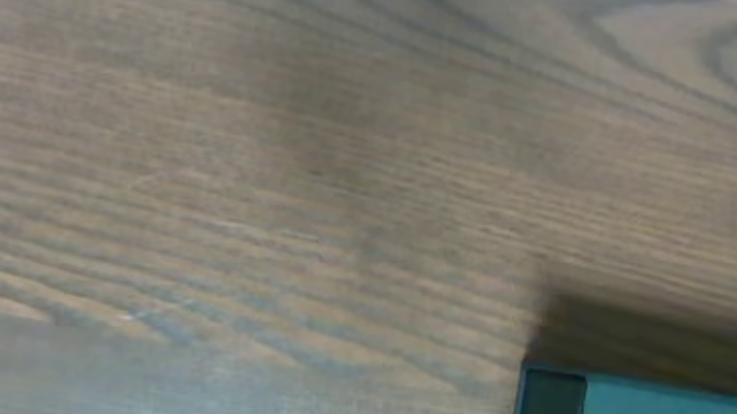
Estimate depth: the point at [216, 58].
14.9 inches
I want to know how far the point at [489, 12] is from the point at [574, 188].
4.8 inches
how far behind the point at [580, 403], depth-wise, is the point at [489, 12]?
4.8 inches
